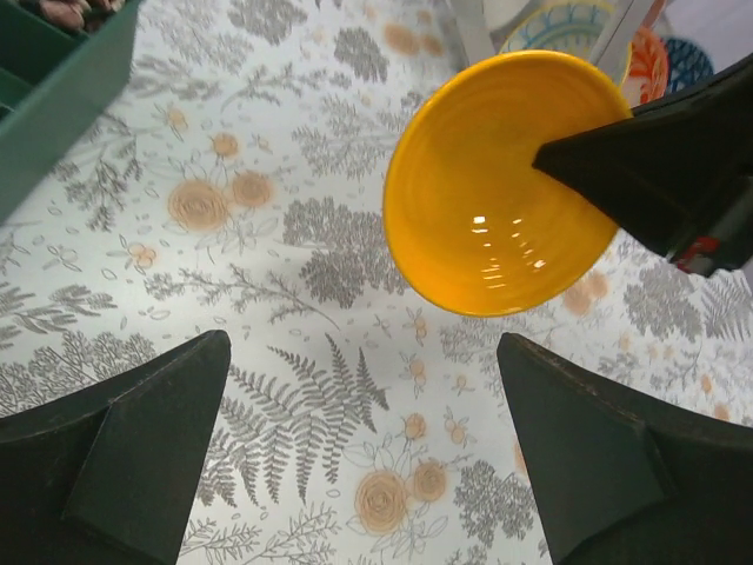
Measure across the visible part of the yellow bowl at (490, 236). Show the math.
True size: about 12.3 cm
Edge pixels: (487, 316), (520, 52)
Apparent size = sqrt((520 - 487)^2 + (316 - 52)^2) = 266 px
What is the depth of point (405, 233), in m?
0.22
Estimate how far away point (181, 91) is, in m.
0.34
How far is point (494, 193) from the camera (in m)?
0.25
